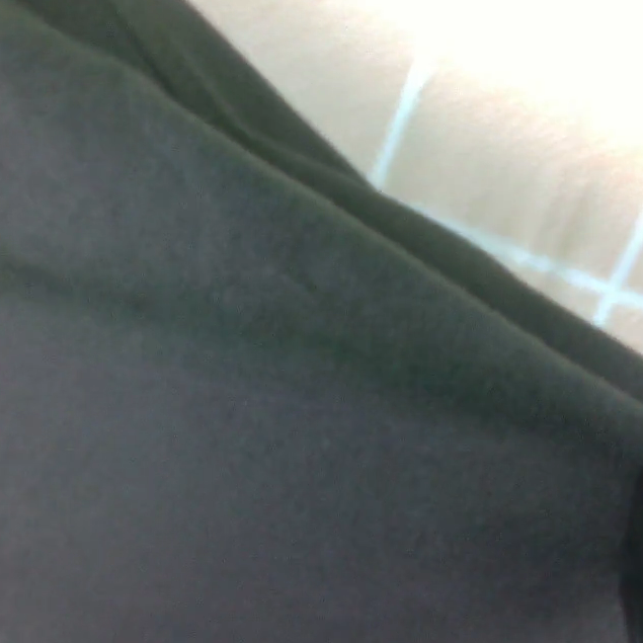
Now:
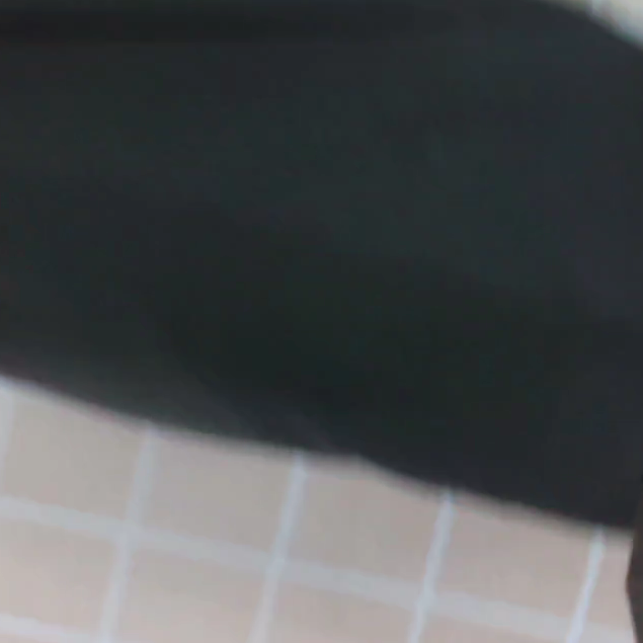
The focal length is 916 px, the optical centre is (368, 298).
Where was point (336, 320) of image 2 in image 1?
out of view
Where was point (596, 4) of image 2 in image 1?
[640, 331]
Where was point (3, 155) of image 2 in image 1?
out of view
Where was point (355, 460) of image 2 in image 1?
out of view
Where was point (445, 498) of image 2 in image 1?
out of view
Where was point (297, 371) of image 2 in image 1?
out of view
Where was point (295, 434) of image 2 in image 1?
out of view
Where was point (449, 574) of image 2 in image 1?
out of view
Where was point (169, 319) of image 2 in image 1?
out of view
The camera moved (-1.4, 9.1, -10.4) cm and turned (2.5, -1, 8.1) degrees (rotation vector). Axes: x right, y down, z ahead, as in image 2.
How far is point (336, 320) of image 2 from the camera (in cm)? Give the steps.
Match in image 1: out of view, so can't triangulate
Estimated depth: about 27.4 cm
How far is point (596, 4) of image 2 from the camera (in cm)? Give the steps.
Match in image 1: (640, 331)
Lens distortion: small
Without the rotation = (640, 331) rotated by (-2.5, 1, -8.1) degrees = (663, 331)
Shift in y = 331 - 4 = 327 px
Pixels from centre = 331 - 298 = 33 px
Depth = (focal length * move down - pixels from centre * move ahead) / shift = (916 * 9.1 - 33 * (-10.4)) / 327 = (8335.6 - (-343.2)) / 327 = 8678.8 / 327 = 26.5 cm
